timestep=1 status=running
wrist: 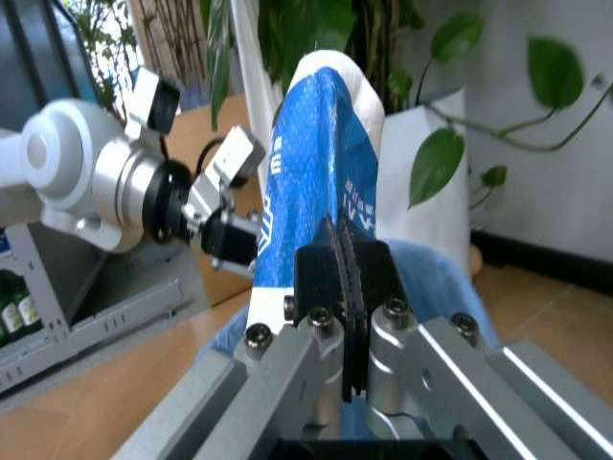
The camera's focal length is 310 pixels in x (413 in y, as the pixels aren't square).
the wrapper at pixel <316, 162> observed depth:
13.9 centimetres
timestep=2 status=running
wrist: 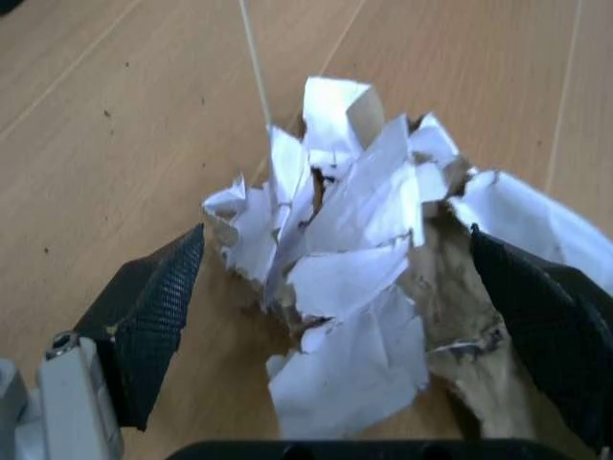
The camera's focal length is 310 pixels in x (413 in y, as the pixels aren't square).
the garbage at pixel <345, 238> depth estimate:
12.6 centimetres
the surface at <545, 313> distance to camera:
8.3 centimetres
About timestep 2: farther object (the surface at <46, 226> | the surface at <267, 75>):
the surface at <267, 75>
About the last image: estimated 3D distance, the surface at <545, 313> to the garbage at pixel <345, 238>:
6.7 centimetres
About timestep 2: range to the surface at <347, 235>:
12.7 centimetres
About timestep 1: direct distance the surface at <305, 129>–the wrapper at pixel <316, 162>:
1.4 centimetres
